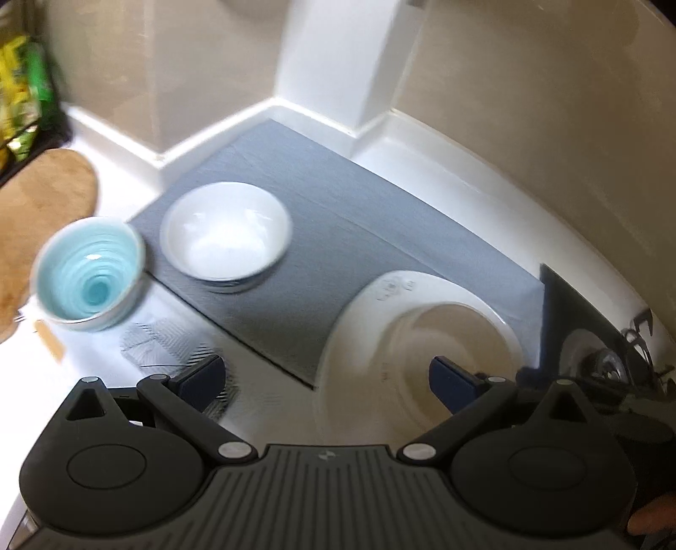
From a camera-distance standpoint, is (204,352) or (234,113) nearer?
(204,352)

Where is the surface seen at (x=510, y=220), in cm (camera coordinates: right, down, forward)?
(30.9, -11.1, 47.8)

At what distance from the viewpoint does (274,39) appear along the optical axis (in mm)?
323

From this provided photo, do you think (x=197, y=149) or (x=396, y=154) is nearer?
(x=197, y=149)

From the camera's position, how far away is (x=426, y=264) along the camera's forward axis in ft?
1.220

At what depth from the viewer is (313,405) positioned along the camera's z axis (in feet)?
0.859

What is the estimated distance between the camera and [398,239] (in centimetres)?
38.4

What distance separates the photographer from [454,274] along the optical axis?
0.375 m

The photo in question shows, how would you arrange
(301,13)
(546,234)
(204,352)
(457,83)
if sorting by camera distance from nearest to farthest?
(204,352), (301,13), (457,83), (546,234)

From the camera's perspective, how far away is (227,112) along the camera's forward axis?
1.173 feet

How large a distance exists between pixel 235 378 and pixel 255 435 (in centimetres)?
5.2

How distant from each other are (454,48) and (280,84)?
271 mm

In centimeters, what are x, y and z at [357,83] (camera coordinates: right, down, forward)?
(3.6, -26.0, 35.5)

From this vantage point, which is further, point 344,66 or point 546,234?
point 546,234

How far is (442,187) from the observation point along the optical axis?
474 millimetres

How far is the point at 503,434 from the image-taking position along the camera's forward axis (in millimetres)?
61

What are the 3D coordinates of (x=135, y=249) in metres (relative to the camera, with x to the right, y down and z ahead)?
(-0.173, -0.031, 0.247)

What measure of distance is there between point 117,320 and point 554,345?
519 mm

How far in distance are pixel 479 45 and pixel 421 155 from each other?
0.226 m

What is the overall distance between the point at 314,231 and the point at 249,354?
0.160m

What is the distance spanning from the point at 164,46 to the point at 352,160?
307mm

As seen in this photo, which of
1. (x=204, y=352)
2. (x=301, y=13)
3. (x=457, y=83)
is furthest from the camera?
(x=457, y=83)

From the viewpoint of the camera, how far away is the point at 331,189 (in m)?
0.401
